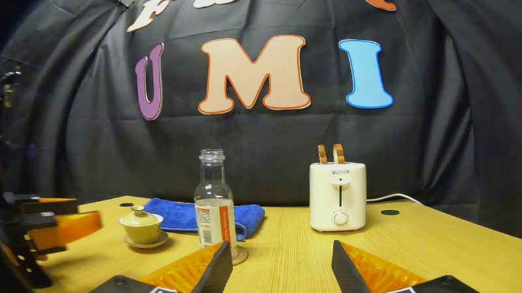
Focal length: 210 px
How broad is the white toaster located at (x=337, y=178)?
Answer: 0.117 m
How far does the camera sit from the blue cloth located at (x=175, y=211)?
Answer: 0.445 m
i need the depth for the coaster located at (x=164, y=236)
Answer: 0.309 m
So how far away from us is the white toaster located at (x=337, y=178) in this picture?
Answer: 0.396 m
